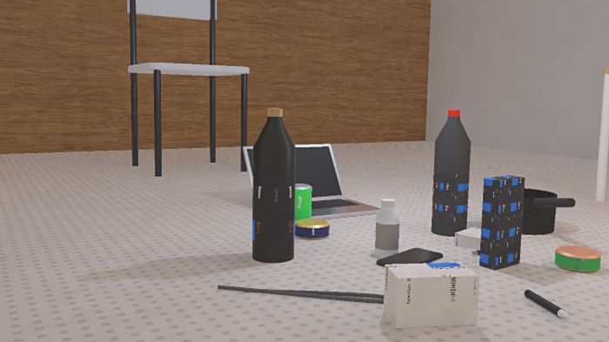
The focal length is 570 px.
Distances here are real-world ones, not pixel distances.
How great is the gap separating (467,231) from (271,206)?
1.606 feet

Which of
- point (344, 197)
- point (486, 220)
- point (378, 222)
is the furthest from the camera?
point (344, 197)

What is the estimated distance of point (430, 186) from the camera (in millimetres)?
2186

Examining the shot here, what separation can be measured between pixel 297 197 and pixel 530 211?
1.919ft

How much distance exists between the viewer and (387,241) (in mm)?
1204

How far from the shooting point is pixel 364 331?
0.826 meters

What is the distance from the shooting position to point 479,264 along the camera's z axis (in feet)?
3.777

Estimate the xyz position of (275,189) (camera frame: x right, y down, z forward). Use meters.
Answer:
(-0.058, 0.037, 1.135)

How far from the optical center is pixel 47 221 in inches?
59.09

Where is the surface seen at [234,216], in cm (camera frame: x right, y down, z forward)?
(-19.6, 12.7, 159.7)

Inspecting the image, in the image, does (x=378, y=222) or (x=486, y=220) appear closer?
(x=486, y=220)

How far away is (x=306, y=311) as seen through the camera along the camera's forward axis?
0.901 metres

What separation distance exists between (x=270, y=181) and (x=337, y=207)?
580 mm

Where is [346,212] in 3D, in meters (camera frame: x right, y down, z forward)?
(0.120, 0.118, 1.608)

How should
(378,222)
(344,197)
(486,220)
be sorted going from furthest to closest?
(344,197) > (378,222) > (486,220)

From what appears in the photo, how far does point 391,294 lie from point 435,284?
0.222ft

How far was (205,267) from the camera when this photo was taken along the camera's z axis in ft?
3.678

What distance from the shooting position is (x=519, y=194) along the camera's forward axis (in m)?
1.144

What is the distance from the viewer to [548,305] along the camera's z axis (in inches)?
35.67

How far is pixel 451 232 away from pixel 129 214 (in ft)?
2.873

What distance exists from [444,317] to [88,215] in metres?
1.095

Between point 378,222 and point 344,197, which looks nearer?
point 378,222
